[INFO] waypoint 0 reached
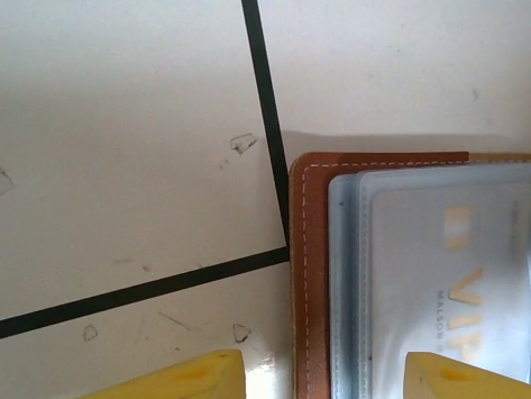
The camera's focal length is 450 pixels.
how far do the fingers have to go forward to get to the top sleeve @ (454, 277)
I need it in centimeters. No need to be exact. The axial distance from the jaws to the top sleeve @ (454, 277) is 3 cm.
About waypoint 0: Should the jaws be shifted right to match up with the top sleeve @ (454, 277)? yes
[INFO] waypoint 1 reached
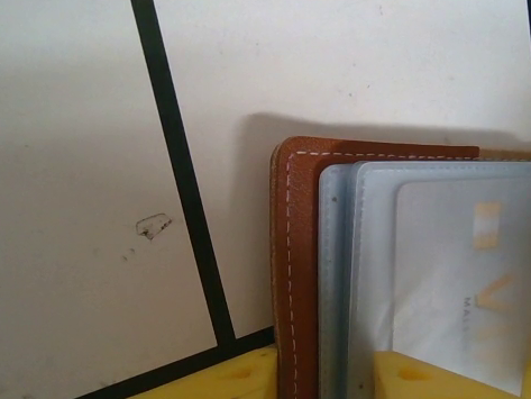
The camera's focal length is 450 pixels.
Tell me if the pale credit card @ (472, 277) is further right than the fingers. yes
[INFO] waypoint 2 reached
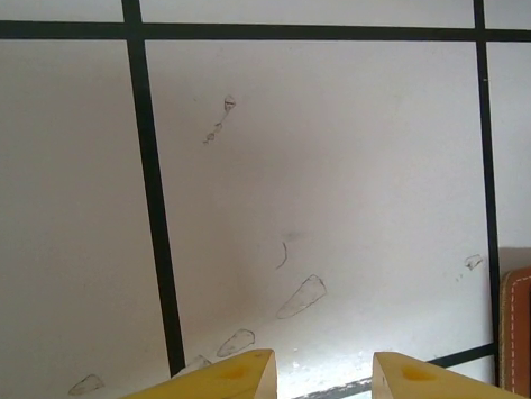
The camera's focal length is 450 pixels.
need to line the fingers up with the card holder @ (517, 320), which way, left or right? In the photo, the card holder @ (517, 320) is found to the right of the gripper.
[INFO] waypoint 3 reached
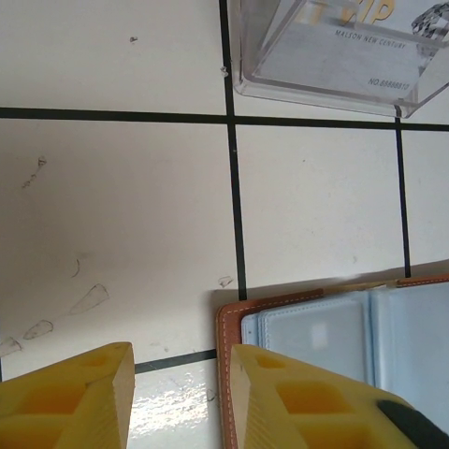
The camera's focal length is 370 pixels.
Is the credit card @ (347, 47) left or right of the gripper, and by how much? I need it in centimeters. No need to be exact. Compared with the fingertips, the credit card @ (347, 47) sits off to the side by 7 cm right.
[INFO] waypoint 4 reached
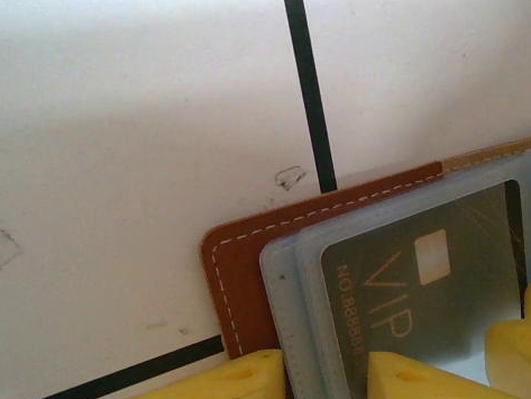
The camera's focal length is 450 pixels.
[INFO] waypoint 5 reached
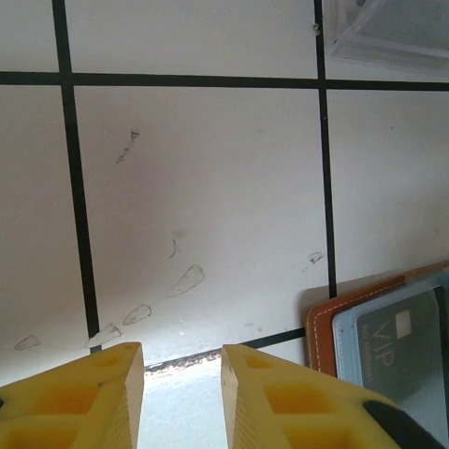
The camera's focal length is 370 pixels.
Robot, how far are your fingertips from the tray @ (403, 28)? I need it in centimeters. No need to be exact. Measured at the fingertips, my distance to the tray @ (403, 28) is 16 cm.
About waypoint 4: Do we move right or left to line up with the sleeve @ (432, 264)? For alignment with the sleeve @ (432, 264), the direction of travel is right.
